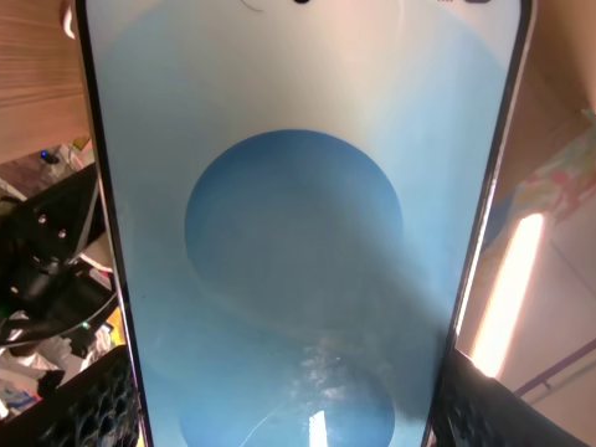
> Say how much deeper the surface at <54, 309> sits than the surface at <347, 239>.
357 mm
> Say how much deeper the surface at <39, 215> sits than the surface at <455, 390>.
263 mm
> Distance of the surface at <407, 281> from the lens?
80 mm
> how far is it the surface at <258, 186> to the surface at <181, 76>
23 mm
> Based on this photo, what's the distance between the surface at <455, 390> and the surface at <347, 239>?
38 mm
